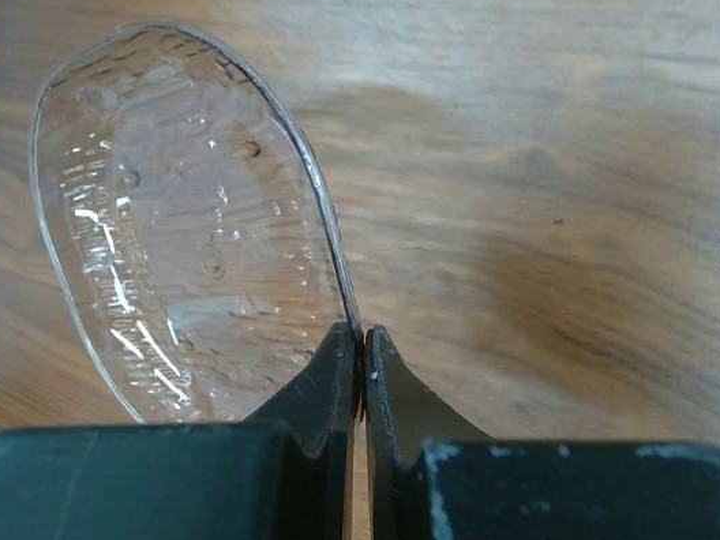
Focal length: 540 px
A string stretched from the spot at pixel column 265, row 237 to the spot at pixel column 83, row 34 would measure 0.17 m.
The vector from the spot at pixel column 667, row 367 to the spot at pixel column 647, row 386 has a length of 0.01 m.
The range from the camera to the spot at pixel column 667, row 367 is 0.16 m.
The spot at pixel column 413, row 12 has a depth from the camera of 0.17 m.
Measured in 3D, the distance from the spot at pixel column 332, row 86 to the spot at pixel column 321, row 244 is 0.07 m.
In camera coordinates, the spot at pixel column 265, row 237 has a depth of 0.16 m.
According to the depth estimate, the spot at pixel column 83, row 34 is 0.24 m from the camera.
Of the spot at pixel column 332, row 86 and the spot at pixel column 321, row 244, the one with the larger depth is the spot at pixel column 332, row 86.
